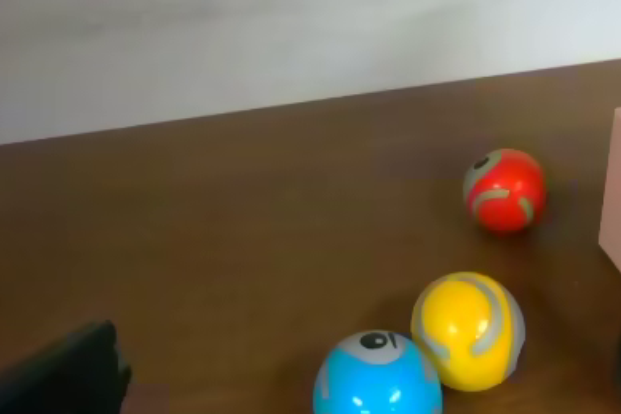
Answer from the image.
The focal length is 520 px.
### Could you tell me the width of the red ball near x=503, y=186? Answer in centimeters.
5.5 centimeters

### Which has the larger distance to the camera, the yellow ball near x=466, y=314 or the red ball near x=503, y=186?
the red ball

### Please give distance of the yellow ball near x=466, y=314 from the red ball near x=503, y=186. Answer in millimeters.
122 millimeters

